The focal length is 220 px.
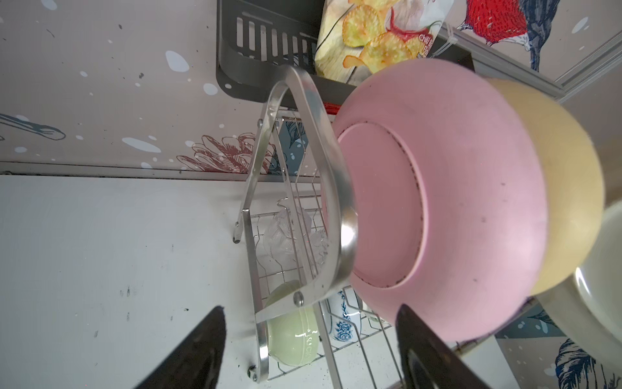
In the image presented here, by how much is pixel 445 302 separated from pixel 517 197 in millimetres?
61

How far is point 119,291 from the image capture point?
14.54 inches

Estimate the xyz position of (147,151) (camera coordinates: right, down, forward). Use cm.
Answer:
(-35.2, -7.7, 47.4)

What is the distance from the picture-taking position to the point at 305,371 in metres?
0.414

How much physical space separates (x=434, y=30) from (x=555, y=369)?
837mm

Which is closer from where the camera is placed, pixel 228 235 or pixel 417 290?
pixel 417 290

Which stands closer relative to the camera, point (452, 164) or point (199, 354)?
point (199, 354)

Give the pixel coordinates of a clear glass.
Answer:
[286, 232]

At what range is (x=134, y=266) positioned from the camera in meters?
0.393

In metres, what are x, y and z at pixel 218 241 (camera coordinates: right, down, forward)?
(-0.194, 0.104, 0.468)

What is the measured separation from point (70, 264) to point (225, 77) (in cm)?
40.5

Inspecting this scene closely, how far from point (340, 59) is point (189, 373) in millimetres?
275

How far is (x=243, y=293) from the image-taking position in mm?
438

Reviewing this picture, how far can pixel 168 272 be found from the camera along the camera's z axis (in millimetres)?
408

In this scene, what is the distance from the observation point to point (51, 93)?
0.340 meters

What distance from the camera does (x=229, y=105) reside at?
0.434 m

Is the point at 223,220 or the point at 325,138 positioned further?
the point at 223,220

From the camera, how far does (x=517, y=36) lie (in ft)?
1.431
